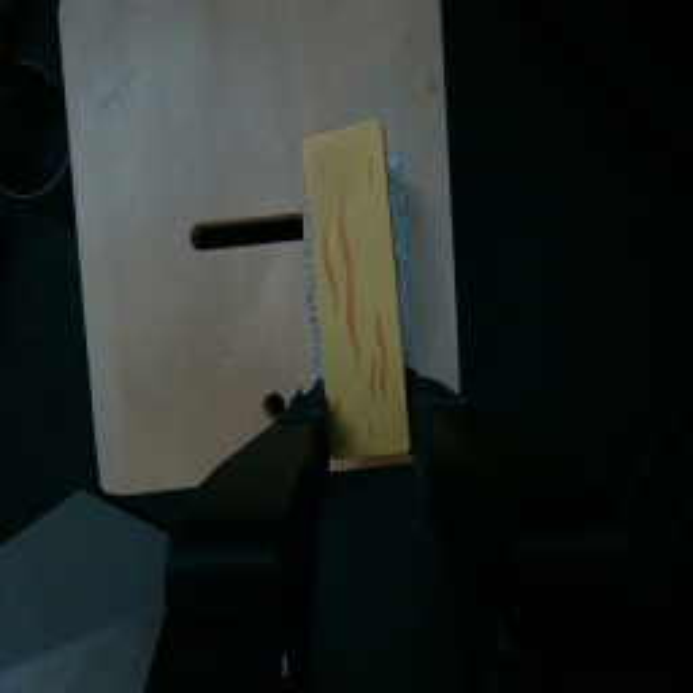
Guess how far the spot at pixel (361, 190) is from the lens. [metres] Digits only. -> 0.121
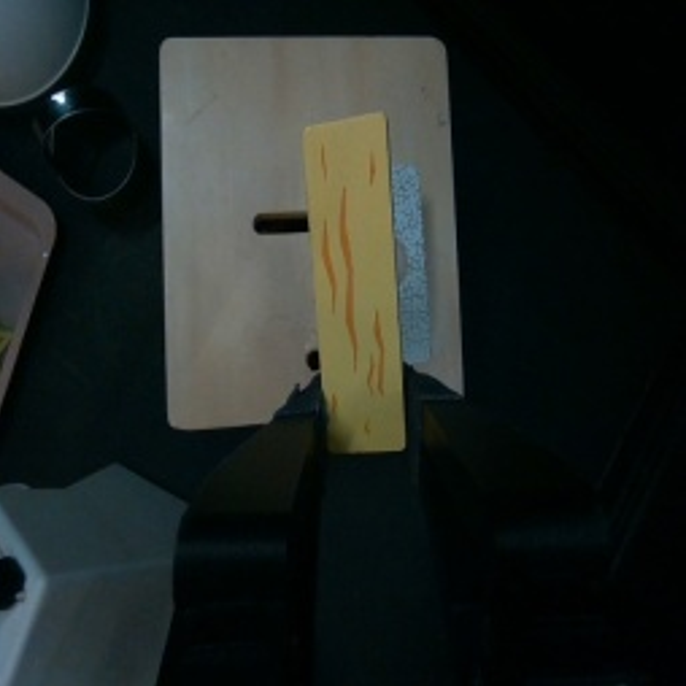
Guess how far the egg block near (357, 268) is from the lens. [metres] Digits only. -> 0.118
